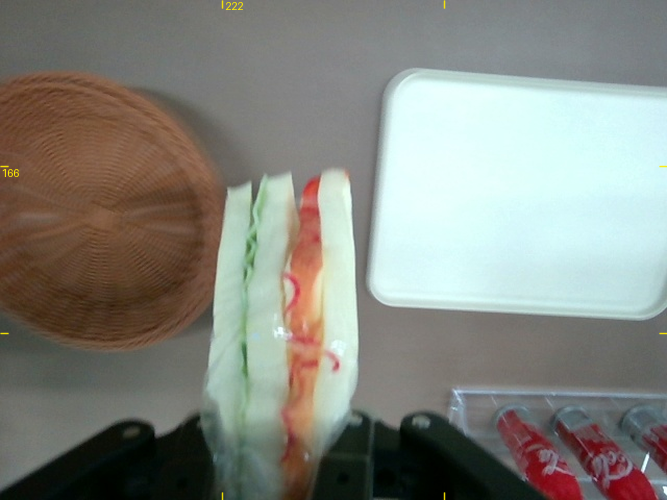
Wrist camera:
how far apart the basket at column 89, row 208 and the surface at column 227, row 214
Looks like 39.7cm.
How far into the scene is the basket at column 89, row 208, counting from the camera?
Its depth is about 45.6cm.
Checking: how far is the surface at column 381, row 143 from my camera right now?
It's 44.3cm away.
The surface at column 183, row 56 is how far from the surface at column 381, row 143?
Best guess: 22.6cm.
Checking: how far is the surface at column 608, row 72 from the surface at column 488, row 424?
44.7cm
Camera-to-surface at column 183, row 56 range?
Maybe 41.8cm.
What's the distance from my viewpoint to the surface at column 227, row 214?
Depth: 14.4cm.
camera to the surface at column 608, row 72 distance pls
Its depth is about 42.3cm.
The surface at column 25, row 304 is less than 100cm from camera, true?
Yes.
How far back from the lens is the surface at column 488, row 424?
Close to 54.6cm.
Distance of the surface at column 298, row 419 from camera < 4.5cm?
No.
